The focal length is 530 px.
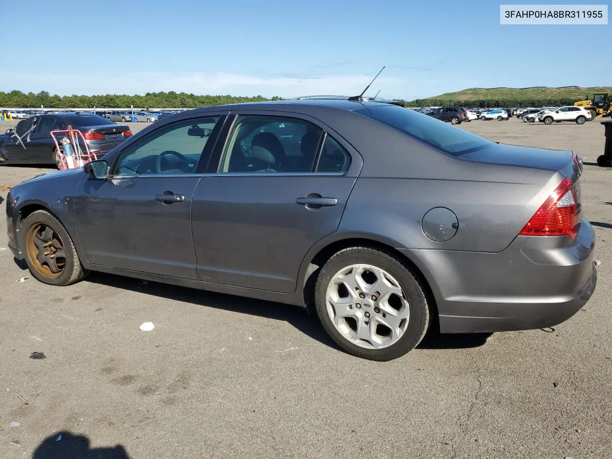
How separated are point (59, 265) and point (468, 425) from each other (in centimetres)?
406

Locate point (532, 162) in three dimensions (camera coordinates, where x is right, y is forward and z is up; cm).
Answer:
(138, 320, 41)

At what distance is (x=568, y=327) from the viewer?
3887mm

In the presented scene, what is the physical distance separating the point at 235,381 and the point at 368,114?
199cm

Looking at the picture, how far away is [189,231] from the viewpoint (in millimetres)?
3975

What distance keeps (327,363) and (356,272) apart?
25.3 inches

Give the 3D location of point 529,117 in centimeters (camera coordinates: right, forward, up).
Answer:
(2205, 5197, 1106)

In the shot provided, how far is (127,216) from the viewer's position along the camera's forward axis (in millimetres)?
4281

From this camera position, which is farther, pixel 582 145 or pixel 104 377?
pixel 582 145

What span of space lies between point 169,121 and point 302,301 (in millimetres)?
1859

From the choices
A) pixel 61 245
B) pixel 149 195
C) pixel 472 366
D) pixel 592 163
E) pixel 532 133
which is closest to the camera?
pixel 472 366

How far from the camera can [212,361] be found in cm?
355

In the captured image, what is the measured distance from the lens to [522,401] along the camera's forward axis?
9.75ft

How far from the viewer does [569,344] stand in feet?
11.9

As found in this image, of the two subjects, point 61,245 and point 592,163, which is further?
point 592,163

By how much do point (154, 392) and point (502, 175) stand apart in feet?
7.99

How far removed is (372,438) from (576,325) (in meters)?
2.09

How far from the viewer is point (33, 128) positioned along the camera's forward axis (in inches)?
571

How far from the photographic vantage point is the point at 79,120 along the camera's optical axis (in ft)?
46.9

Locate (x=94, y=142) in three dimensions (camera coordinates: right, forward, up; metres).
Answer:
(-5.58, 13.91, 2.29)

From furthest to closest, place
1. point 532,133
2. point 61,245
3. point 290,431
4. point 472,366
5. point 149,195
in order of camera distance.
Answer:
point 532,133, point 61,245, point 149,195, point 472,366, point 290,431

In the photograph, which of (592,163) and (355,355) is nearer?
(355,355)

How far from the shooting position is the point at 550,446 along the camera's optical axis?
8.43 ft
